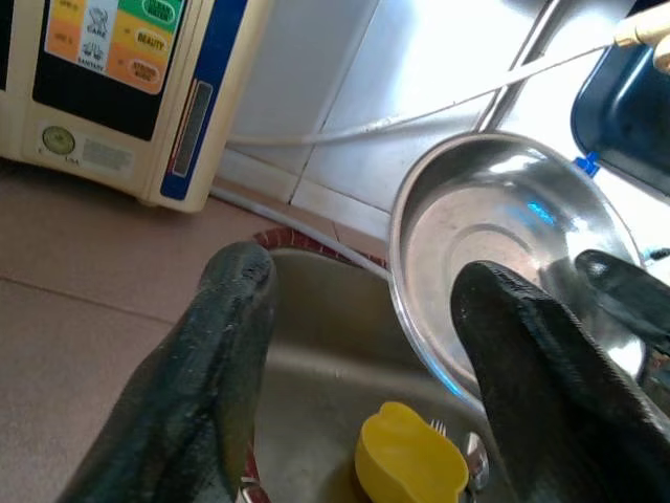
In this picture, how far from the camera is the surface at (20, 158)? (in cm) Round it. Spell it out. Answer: Twenty-eight centimetres
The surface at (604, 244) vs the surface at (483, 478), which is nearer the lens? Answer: The surface at (604, 244)
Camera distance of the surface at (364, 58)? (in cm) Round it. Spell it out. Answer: Forty-five centimetres
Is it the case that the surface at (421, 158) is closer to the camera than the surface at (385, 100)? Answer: Yes
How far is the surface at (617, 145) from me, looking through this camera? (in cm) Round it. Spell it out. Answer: Fifty centimetres
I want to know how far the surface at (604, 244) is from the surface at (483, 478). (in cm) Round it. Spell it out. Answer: Thirty-six centimetres
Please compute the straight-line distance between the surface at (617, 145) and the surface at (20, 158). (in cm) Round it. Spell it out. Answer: Fifty-nine centimetres
